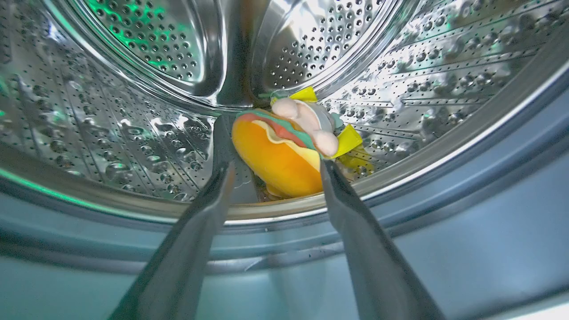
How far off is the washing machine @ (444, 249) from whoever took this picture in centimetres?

12.8 centimetres

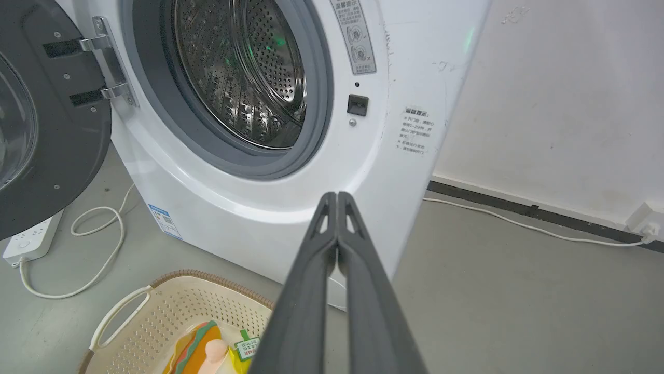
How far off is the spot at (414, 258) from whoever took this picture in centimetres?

69.5 centimetres

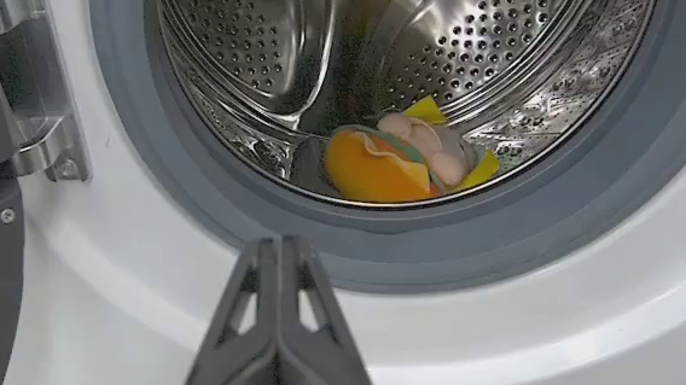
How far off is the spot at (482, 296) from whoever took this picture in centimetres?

40.2 centimetres

